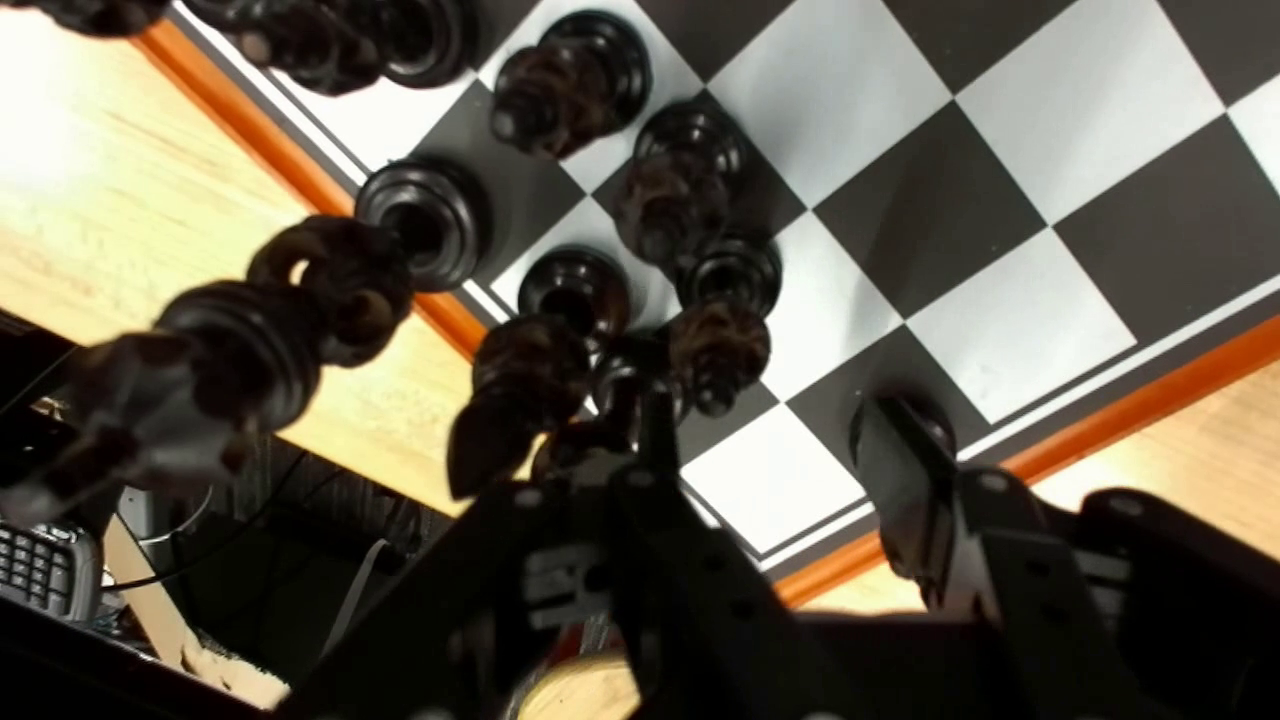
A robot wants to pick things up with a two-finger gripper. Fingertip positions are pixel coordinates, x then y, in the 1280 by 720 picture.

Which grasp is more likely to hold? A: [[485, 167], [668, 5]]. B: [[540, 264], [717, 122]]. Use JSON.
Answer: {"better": "A", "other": "misses"}

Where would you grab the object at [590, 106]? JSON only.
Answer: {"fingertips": [[502, 150], [642, 20]]}

